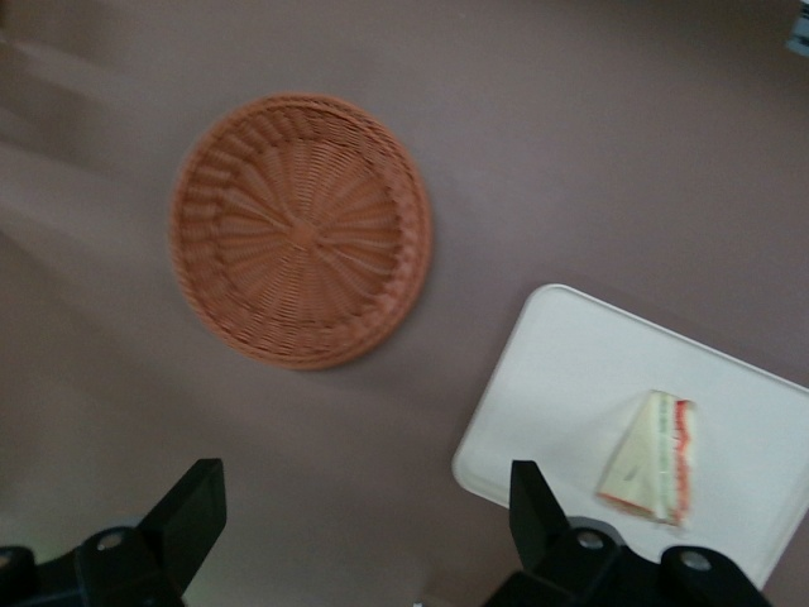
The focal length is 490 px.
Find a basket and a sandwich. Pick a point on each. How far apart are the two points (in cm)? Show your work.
Basket: pixel (300, 230), depth: about 56.5 cm
Sandwich: pixel (654, 457), depth: about 56.0 cm
Gap across the image: about 48.3 cm
Depth gap = 56.5 - 56.0 = 0.5 cm
Distance = sqrt(gap across the image^2 + depth gap^2) = sqrt(48.3^2 + 0.5^2) = 48.3 cm
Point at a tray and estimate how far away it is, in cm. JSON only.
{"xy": [558, 368], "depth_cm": 56.3}
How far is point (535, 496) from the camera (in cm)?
12.3
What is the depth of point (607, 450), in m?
0.566
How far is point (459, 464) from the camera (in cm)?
58.3
